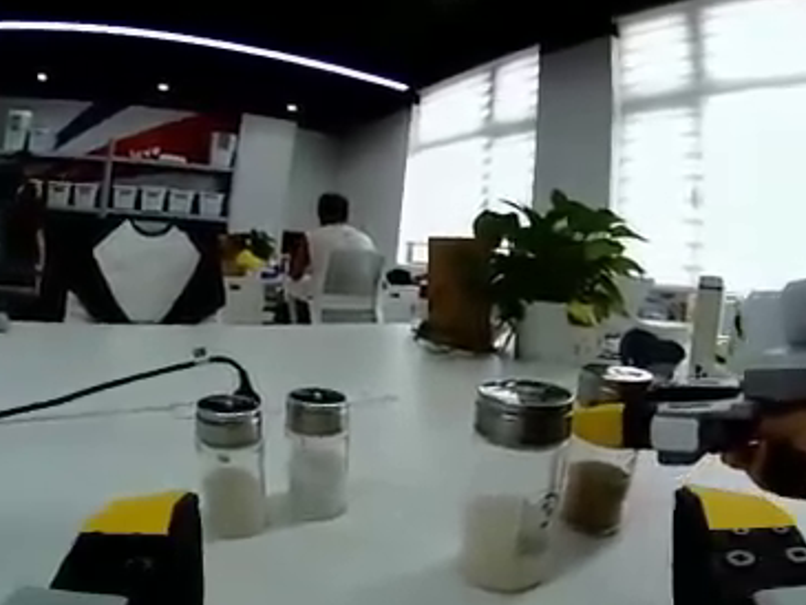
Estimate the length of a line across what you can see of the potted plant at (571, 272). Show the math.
Physical span: about 29.3 cm
Edge pixels: (492, 294), (626, 257)
Span in the image = sqrt((626 - 492)^2 + (294 - 257)^2) = 139 px
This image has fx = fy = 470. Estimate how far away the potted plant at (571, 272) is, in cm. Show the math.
Distance from the camera = focal length * physical span / span in the image = 470 * 29.3 / 139 = 99.1 cm
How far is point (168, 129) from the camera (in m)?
4.226
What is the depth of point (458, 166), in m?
3.843
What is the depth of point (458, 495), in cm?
35.6
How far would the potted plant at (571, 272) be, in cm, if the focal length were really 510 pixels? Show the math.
Distance from the camera = focal length * physical span / span in the image = 510 * 29.3 / 139 = 107.5 cm
